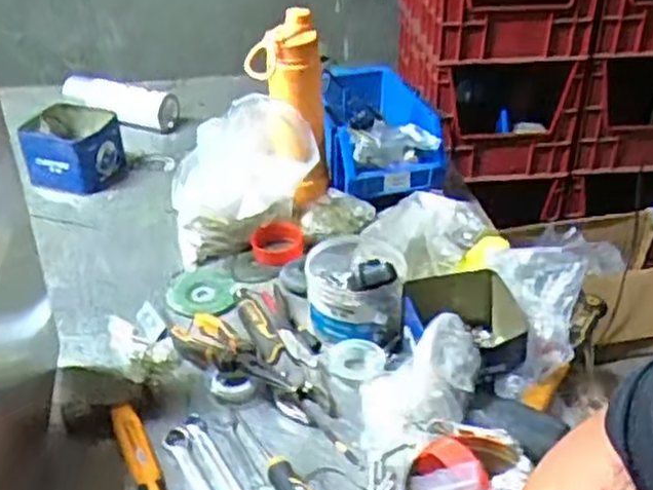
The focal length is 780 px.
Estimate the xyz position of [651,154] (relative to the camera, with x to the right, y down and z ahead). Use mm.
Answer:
(921, -256, 2180)

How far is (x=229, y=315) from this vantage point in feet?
3.049

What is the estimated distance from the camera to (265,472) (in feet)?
2.482

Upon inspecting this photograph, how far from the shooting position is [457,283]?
879 millimetres

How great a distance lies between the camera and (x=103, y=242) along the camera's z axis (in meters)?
1.110

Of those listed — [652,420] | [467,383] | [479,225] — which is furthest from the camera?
[479,225]

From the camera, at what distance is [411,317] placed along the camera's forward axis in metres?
0.835

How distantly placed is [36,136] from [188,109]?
0.404 metres

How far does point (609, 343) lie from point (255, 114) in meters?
1.384

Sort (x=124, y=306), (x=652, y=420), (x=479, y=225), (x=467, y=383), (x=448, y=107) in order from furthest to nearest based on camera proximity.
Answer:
(x=448, y=107)
(x=479, y=225)
(x=124, y=306)
(x=467, y=383)
(x=652, y=420)

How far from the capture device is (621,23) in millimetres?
1960

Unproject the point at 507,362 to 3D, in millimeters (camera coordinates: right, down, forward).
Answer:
(189, 122, 810)

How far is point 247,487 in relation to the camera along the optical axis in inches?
29.50

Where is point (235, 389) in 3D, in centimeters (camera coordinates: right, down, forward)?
(-9.6, 15.4, 83.9)

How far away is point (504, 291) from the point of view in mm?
885

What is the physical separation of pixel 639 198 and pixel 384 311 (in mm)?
1646

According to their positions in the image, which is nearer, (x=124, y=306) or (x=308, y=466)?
(x=308, y=466)

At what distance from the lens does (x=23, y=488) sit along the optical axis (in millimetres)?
744

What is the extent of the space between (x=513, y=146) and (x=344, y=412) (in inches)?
57.42

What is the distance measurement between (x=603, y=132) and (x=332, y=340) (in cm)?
152.9

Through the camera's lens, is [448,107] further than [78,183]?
Yes

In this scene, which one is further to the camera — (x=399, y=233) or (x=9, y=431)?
(x=399, y=233)

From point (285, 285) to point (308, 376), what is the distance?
0.176 m
